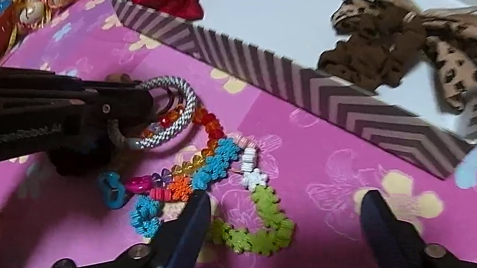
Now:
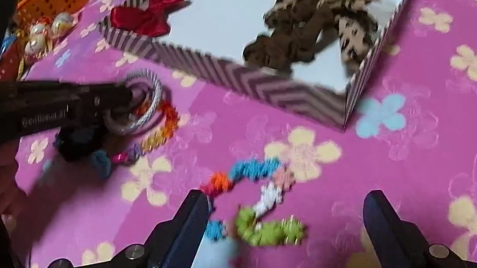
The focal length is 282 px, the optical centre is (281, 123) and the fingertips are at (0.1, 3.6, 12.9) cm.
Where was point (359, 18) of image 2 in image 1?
[463, 47]
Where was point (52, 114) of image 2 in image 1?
[40, 128]
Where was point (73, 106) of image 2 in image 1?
[74, 114]
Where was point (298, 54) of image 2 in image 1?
[388, 75]
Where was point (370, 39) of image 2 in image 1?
out of view
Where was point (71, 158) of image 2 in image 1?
[67, 172]
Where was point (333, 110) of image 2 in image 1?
[446, 156]
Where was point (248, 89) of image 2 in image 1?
[328, 112]
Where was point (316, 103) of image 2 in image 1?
[431, 148]
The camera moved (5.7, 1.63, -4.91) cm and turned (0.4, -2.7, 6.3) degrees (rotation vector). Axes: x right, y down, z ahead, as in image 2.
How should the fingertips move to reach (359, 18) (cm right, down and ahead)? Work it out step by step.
Match in image 1: (463, 47)
Lens distortion: too large to triangulate
Depth by eye ≈ 18.3 cm
Right of the camera ≈ 5.5 cm
Down from the camera ≈ -7.4 cm
From the fingertips = (right, down, depth) − fingertips = (5.5, -7.4, 18.3) − (0.1, 3.6, 12.9) = (5.4, -11.0, 5.4) cm
Between the fingers? no
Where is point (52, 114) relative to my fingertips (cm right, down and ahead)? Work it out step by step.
Match in image 1: (40, 128)
Lens distortion: too large to triangulate
Depth by eye ≈ 13.0 cm
Right of the camera ≈ -14.0 cm
Down from the camera ≈ -0.6 cm
From the fingertips = (right, down, depth) − fingertips = (-14.0, -0.6, 13.0) − (0.1, 3.6, 12.9) = (-14.1, -4.2, 0.1) cm
Between the fingers? no
